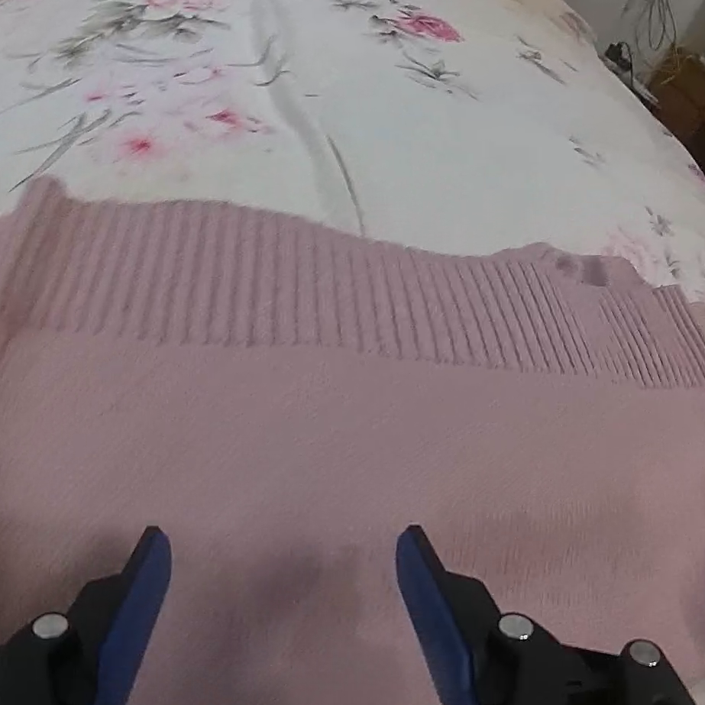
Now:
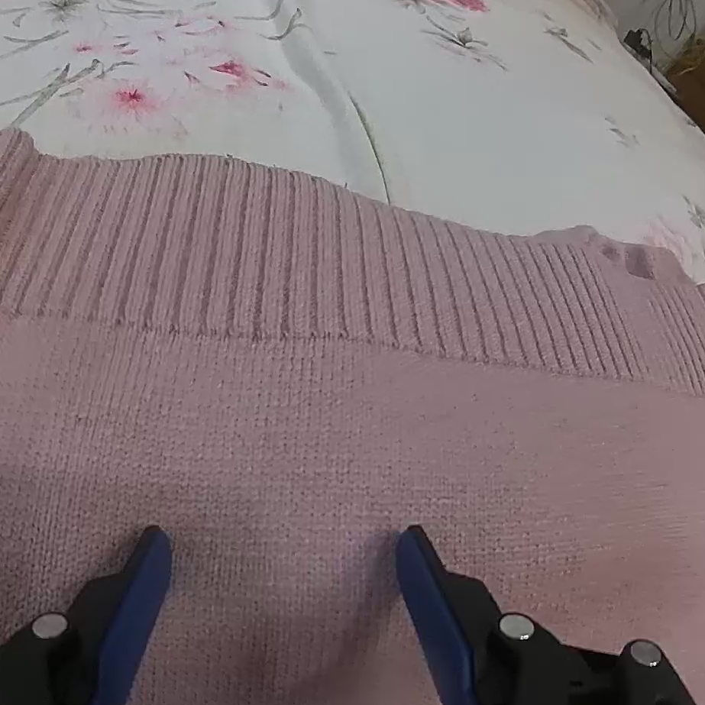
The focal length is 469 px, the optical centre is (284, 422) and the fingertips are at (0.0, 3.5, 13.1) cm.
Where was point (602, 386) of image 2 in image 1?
[546, 382]
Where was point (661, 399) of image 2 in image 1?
[608, 392]
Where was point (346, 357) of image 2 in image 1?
[321, 359]
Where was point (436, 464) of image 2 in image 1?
[401, 447]
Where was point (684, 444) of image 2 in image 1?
[632, 432]
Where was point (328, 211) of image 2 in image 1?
[307, 244]
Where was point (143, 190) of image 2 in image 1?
[158, 229]
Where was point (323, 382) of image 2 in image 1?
[303, 379]
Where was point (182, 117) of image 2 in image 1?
[185, 162]
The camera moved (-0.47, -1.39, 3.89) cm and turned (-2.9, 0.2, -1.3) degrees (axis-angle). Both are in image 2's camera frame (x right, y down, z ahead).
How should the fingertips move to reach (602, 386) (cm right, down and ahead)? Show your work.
In image 1: (546, 382)
Lens distortion: too large to triangulate
Depth by eye ≈ 16.6 cm
Right of the camera ≈ 13.6 cm
Down from the camera ≈ -1.5 cm
From the fingertips = (right, down, depth) - fingertips = (13.6, -1.5, 16.6) - (0.0, 3.5, 13.1) = (13.6, -5.0, 3.5) cm
Between the fingers? no
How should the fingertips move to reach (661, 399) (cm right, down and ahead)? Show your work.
In image 1: (608, 392)
Lens distortion: too large to triangulate
Depth by eye ≈ 17.4 cm
Right of the camera ≈ 18.5 cm
Down from the camera ≈ -1.1 cm
From the fingertips = (right, down, depth) - fingertips = (18.5, -1.1, 17.4) - (0.0, 3.5, 13.1) = (18.5, -4.6, 4.3) cm
Between the fingers? no
